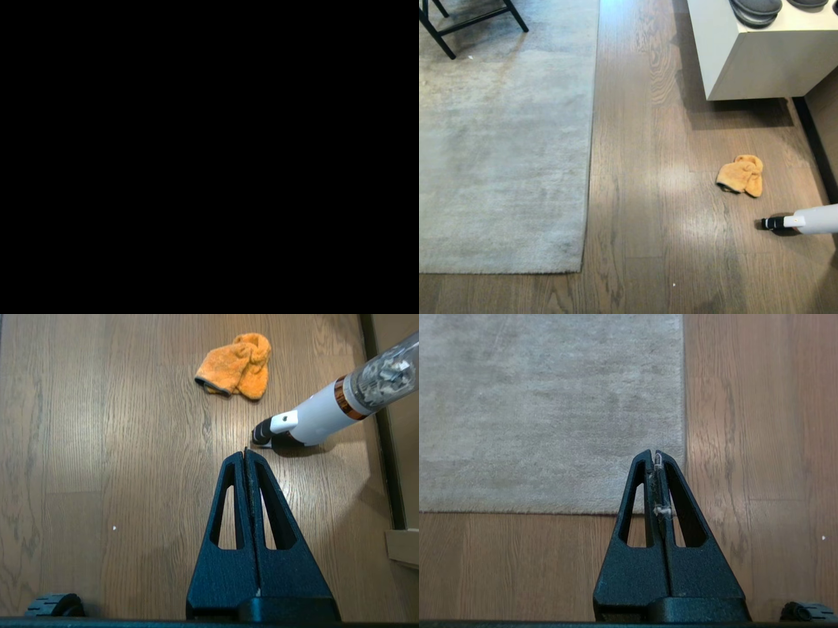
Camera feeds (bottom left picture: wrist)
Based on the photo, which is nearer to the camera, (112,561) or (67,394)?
(112,561)

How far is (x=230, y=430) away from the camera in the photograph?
64.3 centimetres

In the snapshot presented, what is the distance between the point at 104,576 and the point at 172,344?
22.13 inches

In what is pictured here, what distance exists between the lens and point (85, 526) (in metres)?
0.62

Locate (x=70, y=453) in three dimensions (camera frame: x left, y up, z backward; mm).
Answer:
(325, 41, -652)

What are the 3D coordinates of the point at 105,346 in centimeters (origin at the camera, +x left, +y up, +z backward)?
(26.1, 31.3, -69.9)

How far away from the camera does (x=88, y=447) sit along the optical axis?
2.141ft

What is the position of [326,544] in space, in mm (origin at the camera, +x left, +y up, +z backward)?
(-248, -157, -587)

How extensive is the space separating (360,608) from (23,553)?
72.9cm

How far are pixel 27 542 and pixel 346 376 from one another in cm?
71.2

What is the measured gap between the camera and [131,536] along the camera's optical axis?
1.999 feet

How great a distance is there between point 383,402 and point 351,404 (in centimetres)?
4.2

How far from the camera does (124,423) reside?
25.94 inches

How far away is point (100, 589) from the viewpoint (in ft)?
1.95

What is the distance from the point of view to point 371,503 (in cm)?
60.1

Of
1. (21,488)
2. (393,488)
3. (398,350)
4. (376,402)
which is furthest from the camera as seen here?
(21,488)

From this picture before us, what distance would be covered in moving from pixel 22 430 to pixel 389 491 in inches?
33.76

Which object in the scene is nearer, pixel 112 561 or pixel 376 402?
pixel 376 402

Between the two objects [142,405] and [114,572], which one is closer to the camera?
[114,572]

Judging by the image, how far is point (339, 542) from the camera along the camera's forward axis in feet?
1.93

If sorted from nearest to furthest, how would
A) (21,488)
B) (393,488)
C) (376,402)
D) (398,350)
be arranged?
1. (398,350)
2. (376,402)
3. (393,488)
4. (21,488)

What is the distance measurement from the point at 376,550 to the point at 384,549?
0.76 inches

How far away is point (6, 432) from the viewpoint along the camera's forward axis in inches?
26.38
